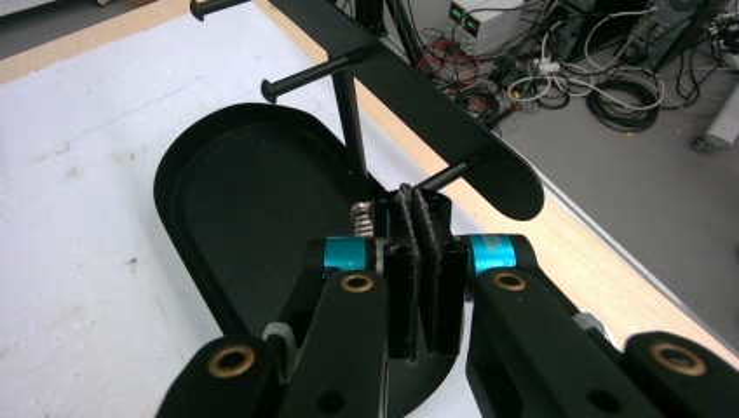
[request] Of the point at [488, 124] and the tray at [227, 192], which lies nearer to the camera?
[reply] The nearer one is the tray at [227, 192].
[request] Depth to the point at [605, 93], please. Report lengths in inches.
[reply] The depth is 47.3 inches.
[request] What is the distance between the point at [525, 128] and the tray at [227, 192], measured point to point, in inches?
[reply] I'd say 42.4 inches.
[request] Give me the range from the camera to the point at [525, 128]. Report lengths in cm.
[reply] Roughly 118.2 centimetres from the viewpoint.
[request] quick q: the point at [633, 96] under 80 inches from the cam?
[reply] yep
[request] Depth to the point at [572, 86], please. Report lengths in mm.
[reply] Somewhere near 1241 millimetres.
